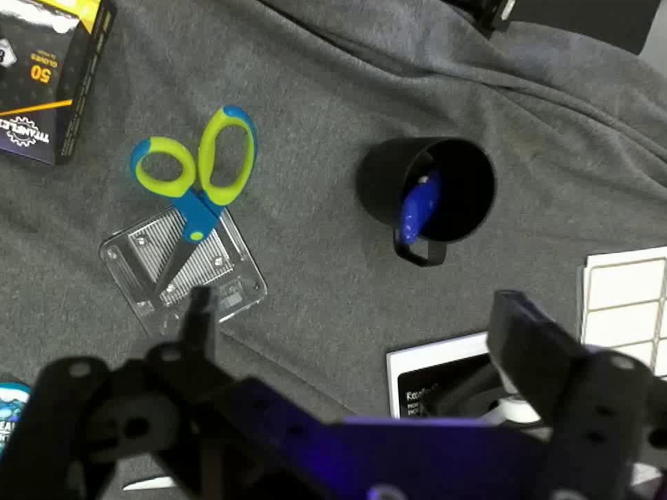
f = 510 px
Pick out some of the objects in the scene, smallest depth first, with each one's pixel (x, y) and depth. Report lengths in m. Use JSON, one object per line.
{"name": "green and blue scissors", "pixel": [201, 204], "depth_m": 0.373}
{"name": "black mug", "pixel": [385, 176], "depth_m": 0.443}
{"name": "blue object", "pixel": [420, 205], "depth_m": 0.451}
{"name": "clear plastic case", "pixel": [135, 256], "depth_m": 0.463}

